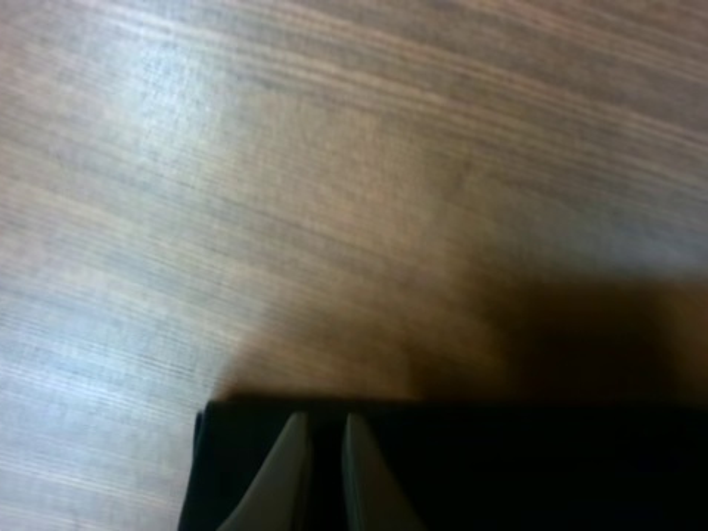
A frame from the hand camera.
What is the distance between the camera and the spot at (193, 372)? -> 186 millimetres
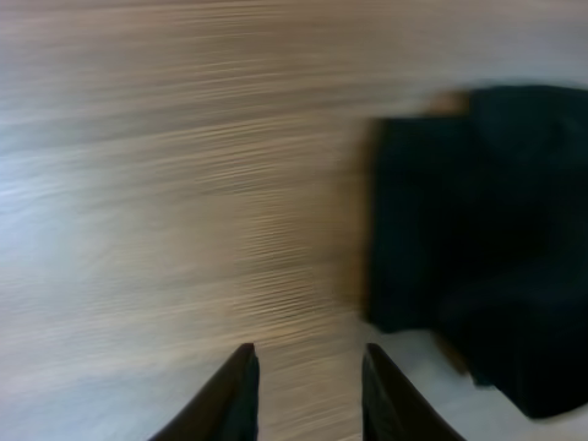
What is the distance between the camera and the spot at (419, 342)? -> 287 millimetres
